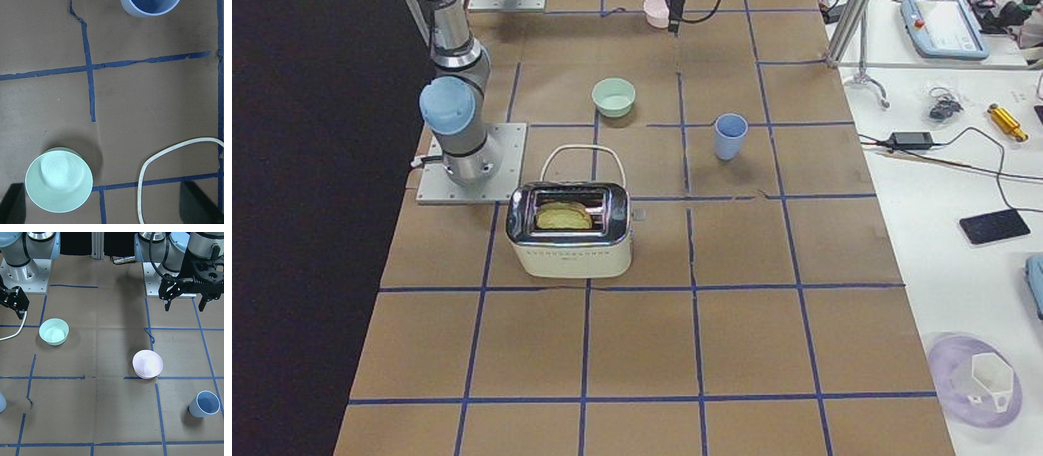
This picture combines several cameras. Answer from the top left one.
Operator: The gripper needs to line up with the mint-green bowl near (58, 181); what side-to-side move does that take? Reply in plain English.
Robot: Measured sideways from the fingers, the position of the mint-green bowl near (58, 181) is 5.9 centimetres left.
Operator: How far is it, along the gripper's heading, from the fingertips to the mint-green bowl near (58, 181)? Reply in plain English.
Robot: Along the gripper's pointing direction, the mint-green bowl near (58, 181) lies ahead of the fingertips by 32.1 centimetres.
